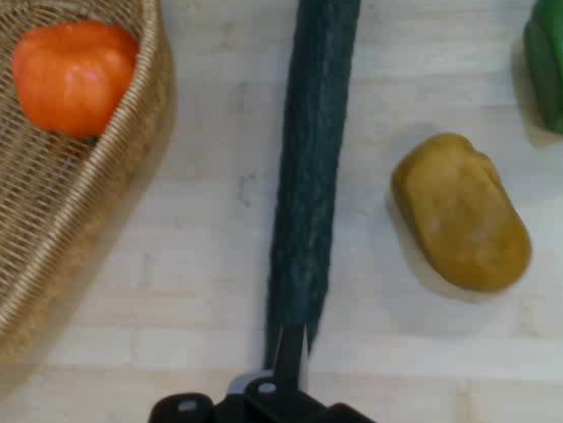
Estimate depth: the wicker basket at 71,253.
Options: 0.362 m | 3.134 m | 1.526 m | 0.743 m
0.362 m
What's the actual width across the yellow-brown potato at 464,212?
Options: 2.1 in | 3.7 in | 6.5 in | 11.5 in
2.1 in
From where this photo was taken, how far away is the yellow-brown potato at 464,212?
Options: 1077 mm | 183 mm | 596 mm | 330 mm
330 mm
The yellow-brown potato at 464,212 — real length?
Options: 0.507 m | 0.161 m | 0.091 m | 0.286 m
0.091 m
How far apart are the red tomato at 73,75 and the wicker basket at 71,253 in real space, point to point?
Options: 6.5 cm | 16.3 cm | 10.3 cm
10.3 cm
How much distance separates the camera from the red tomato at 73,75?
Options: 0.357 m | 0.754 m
0.357 m
